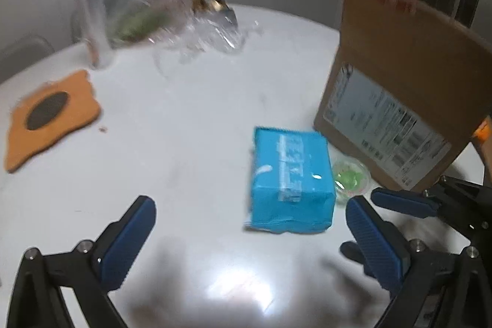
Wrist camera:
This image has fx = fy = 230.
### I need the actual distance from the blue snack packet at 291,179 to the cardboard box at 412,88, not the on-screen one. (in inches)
5.0 in.

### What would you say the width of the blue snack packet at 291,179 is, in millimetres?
67 mm.

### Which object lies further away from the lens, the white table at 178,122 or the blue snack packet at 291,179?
The white table.

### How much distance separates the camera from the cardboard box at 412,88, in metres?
0.152 m.

